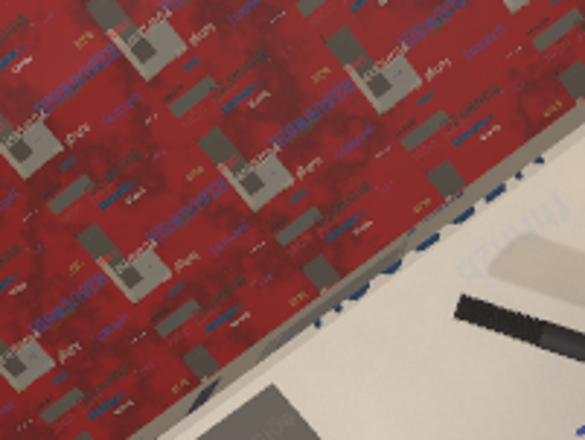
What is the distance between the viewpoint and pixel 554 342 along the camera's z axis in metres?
0.23

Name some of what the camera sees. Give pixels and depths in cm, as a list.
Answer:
- bolt (560, 339): 22.7 cm

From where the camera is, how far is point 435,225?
247mm

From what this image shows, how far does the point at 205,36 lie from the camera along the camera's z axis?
1.08 meters

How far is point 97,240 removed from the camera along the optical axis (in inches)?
45.04

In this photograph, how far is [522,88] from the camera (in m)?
1.05

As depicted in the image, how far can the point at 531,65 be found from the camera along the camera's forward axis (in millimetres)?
1043

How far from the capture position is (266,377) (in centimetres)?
24.9
